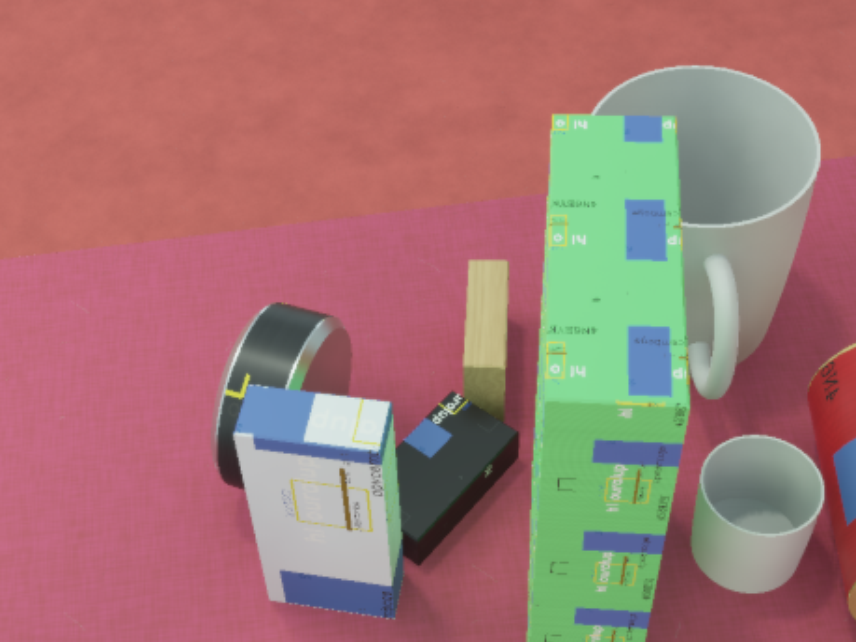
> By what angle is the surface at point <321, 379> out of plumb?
0°.
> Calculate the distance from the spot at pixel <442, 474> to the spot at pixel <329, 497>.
100 millimeters.
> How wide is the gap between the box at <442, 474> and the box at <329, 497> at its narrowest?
6 millimeters.
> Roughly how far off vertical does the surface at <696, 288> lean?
1°.
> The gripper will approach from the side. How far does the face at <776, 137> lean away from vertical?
0°.
